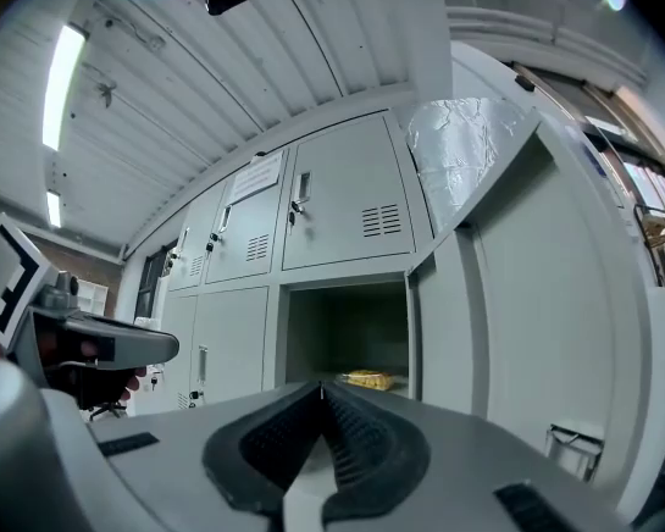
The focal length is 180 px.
Checking: how far is the point at (188, 231) from my camera right now? -> 62.1 centimeters
Checking: how far is the point at (200, 298) from my camera right now? -> 44.8 centimeters
Checking: how far is the point at (179, 175) from my camera right now? -> 151.7 centimeters
Checking: how far is the point at (314, 356) from my camera right now? -> 50.9 centimeters
Checking: how far is the point at (212, 237) from my camera right now? -> 48.1 centimeters
